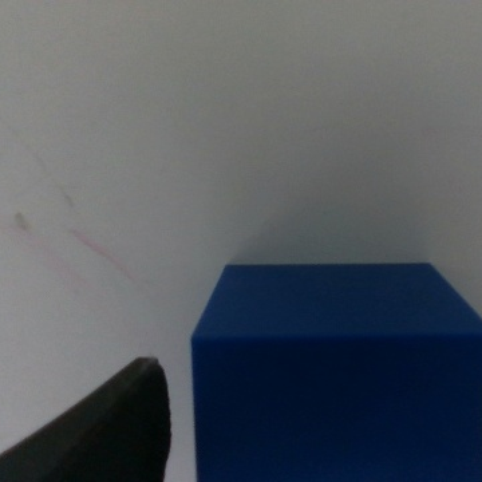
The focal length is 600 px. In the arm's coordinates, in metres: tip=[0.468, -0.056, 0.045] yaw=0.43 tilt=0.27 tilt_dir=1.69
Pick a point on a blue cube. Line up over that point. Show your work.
Blue cube: pixel (342, 368)
Going straight down, the gripper lands at: (349, 407)
Offset right in the image ≈ -0.003 m
Offset up in the image ≈ 0.012 m
Image right, in the arm's axes = (cos(yaw), sin(yaw)) = (cos(0.43), sin(0.43)) = (0.909, 0.417)
Image up, in the arm's axes = (-sin(yaw), cos(yaw)) = (-0.417, 0.909)
Move = offset right × image right + offset up × image up = -0.003 × (0.909, 0.417) + 0.012 × (-0.417, 0.909) = (-0.008, 0.010) m
Goal = tip + move = (0.468, -0.056) + (-0.008, 0.010) = (0.460, -0.046) m
Distance to move = √((-0.008)² + 0.010²) = 0.013 m
Lined up already (within 0.02 m)? 0.013 < 0.02, so yes
